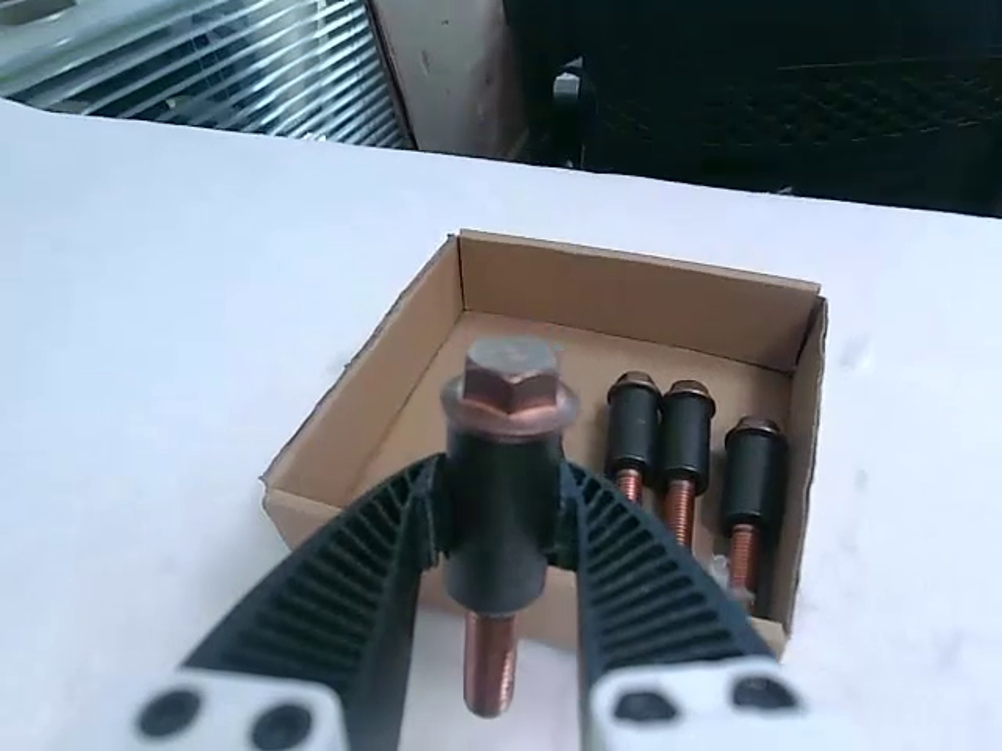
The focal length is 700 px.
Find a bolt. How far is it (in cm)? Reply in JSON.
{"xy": [634, 395], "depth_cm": 29.2}
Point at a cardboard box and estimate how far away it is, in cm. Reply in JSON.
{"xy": [739, 351], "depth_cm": 32.9}
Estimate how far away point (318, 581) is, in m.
0.098
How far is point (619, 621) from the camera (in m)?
0.091
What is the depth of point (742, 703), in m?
0.075
